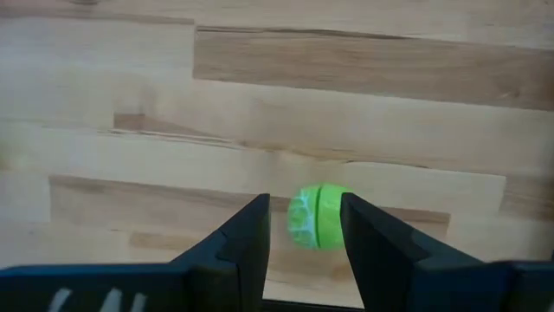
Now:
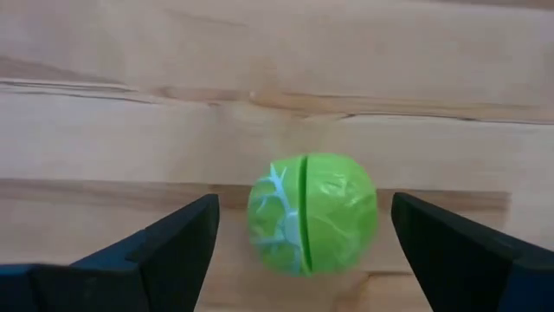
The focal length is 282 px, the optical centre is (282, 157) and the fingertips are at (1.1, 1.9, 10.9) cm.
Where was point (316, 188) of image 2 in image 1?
[323, 204]
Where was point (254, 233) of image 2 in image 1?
[290, 225]
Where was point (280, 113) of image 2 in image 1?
[308, 158]
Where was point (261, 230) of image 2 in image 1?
[294, 224]
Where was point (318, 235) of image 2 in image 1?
[323, 228]
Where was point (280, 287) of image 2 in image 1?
[302, 257]
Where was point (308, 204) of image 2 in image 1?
[319, 212]
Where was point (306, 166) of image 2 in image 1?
[320, 192]
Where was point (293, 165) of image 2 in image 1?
[313, 190]
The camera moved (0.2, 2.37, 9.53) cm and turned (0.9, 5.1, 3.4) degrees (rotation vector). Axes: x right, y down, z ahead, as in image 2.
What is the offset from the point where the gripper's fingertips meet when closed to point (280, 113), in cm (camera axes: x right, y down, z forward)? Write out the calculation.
Same point in image 1: (308, 158)
Lens distortion: small
With the camera's turn undone = (308, 158) rotated by (-0.9, -5.1, -3.4) degrees = (283, 162)
Shift in y = 162 - 113 = 49 px
Pixels from centre = 162 - 157 = 5 px
Depth = (focal length × move down - pixels from centre × move ahead) / shift = (282 × 2.37 - 5 × 9.53) / 49 = (668.34 - 47.65) / 49 = 620.69 / 49 = 12.7 cm
Right of the camera = (x - centre x) × depth / focal length = (280 - 282) × 12.7 / 282 = -0.1 cm
Down from the camera = (y - centre y) × depth / focal length = (113 - 157) × 12.7 / 282 = -2.0 cm
From the fingertips = (right, down, depth) - fingertips = (-0.1, -2.0, 12.7) - (1.1, 1.9, 10.9) = (-1.2, -3.9, 1.8) cm
Between the fingers? no
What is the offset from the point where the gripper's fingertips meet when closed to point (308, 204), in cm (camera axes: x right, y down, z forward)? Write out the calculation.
Same point in image 1: (319, 212)
Lens distortion: small, but the parallax is too slight for a reliable depth
Depth by eye ≈ 9.7 cm
Right of the camera = (x - centre x) × depth / focal length = (308 - 282) × 9.7 / 282 = 0.9 cm
Down from the camera = (y - centre y) × depth / focal length = (204 - 157) × 9.7 / 282 = 1.6 cm
From the fingertips = (right, down, depth) - fingertips = (0.9, 1.6, 9.7) - (1.1, 1.9, 10.9) = (-0.2, -0.3, -1.2) cm
Between the fingers? yes
